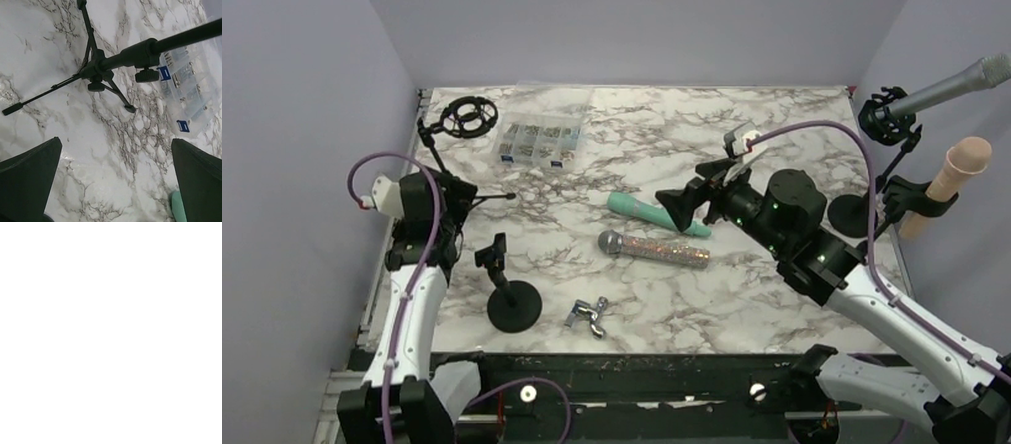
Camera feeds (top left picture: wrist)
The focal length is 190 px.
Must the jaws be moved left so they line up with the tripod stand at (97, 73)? Yes
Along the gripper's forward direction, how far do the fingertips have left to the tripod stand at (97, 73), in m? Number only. 0.105
